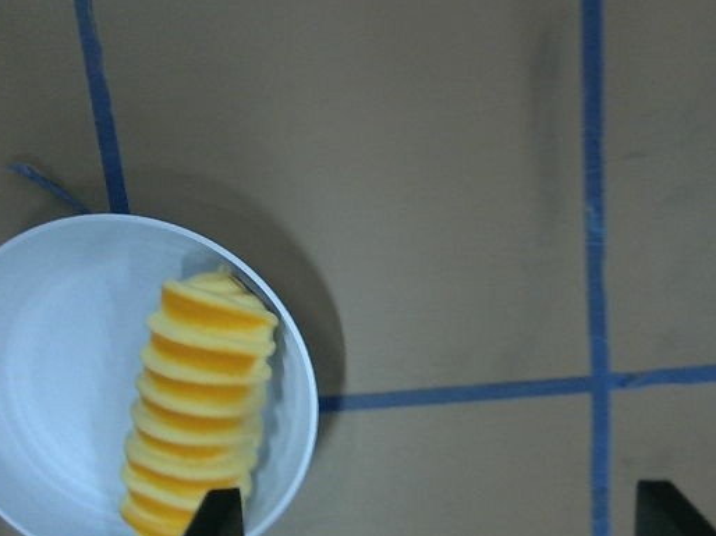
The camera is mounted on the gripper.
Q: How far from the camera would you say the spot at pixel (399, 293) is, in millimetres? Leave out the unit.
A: 339
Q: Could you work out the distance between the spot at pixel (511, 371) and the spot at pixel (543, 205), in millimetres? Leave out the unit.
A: 90
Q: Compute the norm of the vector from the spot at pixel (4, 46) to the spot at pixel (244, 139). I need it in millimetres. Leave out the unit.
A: 127
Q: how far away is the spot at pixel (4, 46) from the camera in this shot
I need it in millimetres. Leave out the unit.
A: 328
